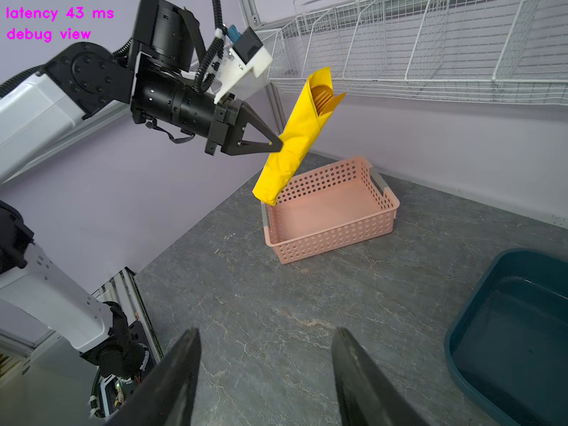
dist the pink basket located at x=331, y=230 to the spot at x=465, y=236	27 centimetres
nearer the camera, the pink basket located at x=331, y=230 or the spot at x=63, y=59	the spot at x=63, y=59
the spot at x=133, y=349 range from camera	47 centimetres
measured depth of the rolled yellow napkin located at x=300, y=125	34 centimetres
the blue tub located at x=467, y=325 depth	41 centimetres
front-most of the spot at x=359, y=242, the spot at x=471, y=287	the spot at x=471, y=287
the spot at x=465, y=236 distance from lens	53 centimetres
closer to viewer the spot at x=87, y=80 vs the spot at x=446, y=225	the spot at x=87, y=80
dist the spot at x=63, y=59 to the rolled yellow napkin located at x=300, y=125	29 centimetres
